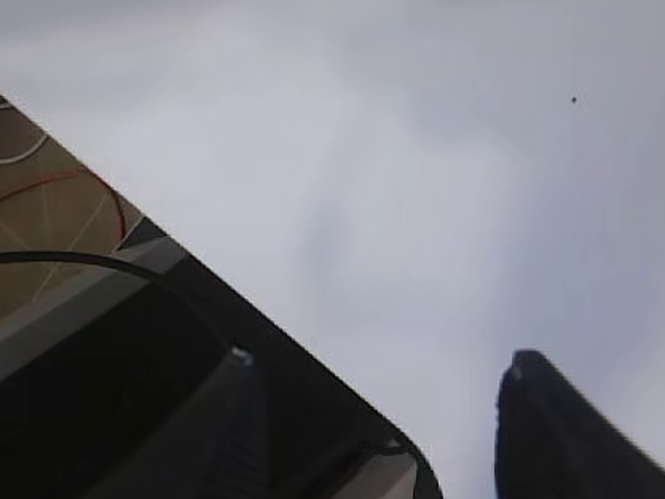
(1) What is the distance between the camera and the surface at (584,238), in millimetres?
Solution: roughly 320 mm
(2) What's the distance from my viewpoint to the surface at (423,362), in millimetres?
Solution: roughly 340 mm
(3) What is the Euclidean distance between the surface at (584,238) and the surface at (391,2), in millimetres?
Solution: roughly 132 mm
